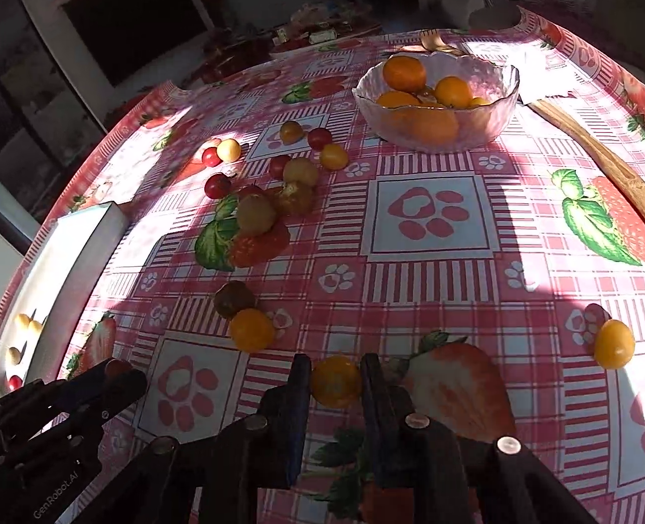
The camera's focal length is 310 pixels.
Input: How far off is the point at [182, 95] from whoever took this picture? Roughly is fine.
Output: Roughly 59 cm from the viewpoint.
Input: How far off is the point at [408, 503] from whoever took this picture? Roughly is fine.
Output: Roughly 9 cm from the viewpoint.
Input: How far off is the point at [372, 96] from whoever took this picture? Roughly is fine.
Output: Roughly 22 cm from the viewpoint.
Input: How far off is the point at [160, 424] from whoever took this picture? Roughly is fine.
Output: Roughly 14 cm from the viewpoint.
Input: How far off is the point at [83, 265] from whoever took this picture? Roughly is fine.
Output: Roughly 24 cm from the viewpoint.
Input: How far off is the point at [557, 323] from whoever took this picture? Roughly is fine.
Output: Roughly 11 cm from the viewpoint.
